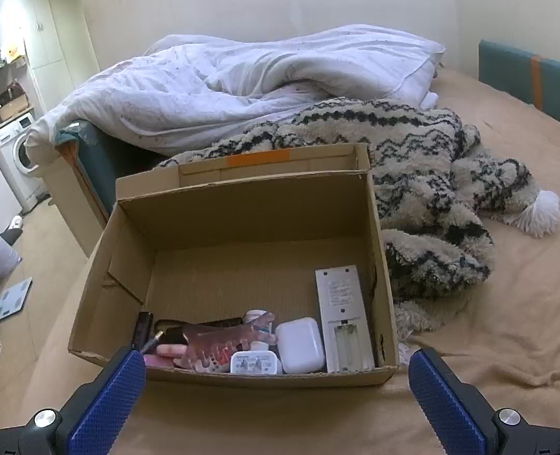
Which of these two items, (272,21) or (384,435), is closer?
(384,435)

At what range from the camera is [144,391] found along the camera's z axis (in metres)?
0.28

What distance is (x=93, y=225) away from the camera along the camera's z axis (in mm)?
952

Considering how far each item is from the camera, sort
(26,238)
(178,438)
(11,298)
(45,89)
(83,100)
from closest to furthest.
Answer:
(178,438) → (83,100) → (11,298) → (26,238) → (45,89)

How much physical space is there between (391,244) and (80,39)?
13.616ft

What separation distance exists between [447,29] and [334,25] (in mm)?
678

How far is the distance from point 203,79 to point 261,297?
0.90 meters

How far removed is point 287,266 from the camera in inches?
14.25

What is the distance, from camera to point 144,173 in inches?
16.01

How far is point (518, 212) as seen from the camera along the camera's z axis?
376mm

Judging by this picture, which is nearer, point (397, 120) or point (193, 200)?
point (193, 200)

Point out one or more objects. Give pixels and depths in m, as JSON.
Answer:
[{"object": "tan bed", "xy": [540, 341], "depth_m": 0.232}, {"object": "white earbud case", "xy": [300, 344], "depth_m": 0.284}, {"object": "white plug", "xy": [256, 362], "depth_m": 0.258}, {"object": "dark stick", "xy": [143, 323], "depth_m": 0.336}, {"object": "white remote", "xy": [344, 315], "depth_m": 0.293}, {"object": "open cardboard box", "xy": [230, 223], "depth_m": 0.362}]

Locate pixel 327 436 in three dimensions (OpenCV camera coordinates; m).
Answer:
(0.040, 0.174, 0.222)

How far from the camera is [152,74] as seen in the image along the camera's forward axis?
0.77 meters

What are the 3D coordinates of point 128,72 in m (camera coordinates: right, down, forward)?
(-0.415, -0.441, 0.738)

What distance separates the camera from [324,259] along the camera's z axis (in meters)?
0.36

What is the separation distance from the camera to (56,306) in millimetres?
1116

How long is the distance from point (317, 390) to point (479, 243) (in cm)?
22.2
